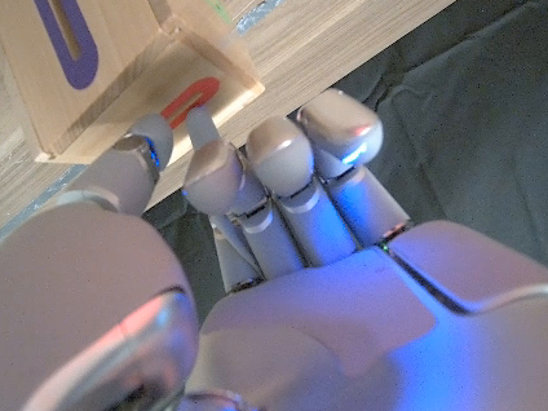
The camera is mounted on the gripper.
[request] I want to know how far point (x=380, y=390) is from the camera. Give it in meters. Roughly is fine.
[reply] 0.05 m.
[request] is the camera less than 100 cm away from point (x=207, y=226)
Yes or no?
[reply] Yes.
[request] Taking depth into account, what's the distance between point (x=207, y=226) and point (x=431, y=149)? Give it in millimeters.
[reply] 403 mm.
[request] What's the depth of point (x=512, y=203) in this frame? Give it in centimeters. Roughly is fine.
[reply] 43 cm.
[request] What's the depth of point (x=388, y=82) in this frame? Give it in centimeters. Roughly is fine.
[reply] 47 cm.
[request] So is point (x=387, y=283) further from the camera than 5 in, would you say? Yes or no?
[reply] No.
